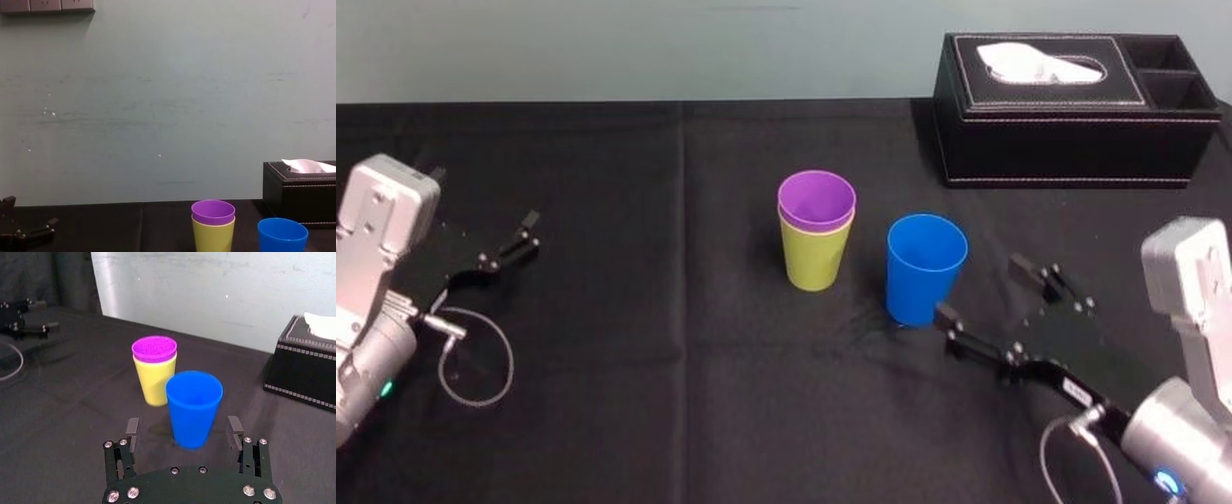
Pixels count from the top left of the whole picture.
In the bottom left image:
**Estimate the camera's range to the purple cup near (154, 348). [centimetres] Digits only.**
31.6

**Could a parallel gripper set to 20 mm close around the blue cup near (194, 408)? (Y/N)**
N.

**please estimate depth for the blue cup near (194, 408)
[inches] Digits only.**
8.1

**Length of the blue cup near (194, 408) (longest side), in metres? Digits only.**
0.094

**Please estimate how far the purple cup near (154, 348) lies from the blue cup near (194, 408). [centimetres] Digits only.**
14.3

